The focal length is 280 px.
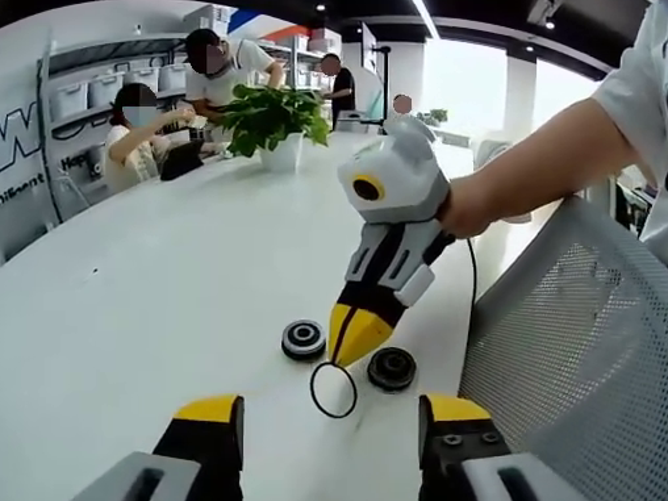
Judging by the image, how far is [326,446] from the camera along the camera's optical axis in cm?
17.6

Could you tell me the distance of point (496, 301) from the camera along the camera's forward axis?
0.292m

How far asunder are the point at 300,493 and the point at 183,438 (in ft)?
0.451

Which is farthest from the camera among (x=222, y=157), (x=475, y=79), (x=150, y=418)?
(x=475, y=79)

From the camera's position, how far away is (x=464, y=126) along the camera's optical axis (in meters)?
4.327

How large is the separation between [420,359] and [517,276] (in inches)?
5.97

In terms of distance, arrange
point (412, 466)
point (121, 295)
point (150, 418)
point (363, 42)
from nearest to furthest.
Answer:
point (412, 466)
point (150, 418)
point (121, 295)
point (363, 42)

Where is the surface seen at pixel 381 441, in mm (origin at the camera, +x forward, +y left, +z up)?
(179, -37, -149)

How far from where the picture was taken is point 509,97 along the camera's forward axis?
146.88 inches

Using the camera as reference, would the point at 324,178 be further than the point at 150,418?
Yes

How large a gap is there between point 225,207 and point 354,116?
1.764 metres

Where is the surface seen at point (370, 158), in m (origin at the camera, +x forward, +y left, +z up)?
(0.198, -0.026, 0.068)

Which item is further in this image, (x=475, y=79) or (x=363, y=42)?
(x=475, y=79)

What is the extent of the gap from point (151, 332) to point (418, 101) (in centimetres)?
541.1

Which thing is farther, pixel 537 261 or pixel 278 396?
pixel 537 261

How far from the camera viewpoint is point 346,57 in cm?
453.6

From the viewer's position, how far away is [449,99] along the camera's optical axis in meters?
4.247

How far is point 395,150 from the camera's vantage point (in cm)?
19.4

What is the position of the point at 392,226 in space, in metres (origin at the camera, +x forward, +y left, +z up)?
(0.237, -0.050, 0.021)

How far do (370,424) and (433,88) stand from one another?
5.463 meters

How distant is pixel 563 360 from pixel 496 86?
5.471m

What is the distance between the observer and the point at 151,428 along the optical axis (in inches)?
6.69

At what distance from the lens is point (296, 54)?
2.916 meters
